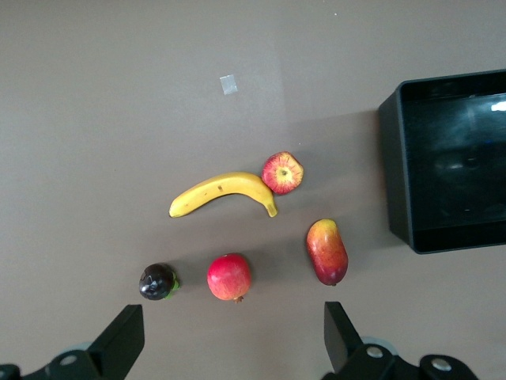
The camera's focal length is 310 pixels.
Based on the image, should the gripper go right or left to steer clear of the banana?
(a) right (b) left
(a)
Gripper should approach the apple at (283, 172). Up or down in the image?
(a) down (b) up
(b)
Are my jaws positioned on the right of the apple?
(a) Yes (b) No
(b)
Would the fingertips move past the apple with the gripper advancing 800 millimetres?
(a) Yes (b) No
(a)
Would the gripper's fingertips be past the banana after a 200 millimetres push forward?
(a) No (b) Yes
(a)
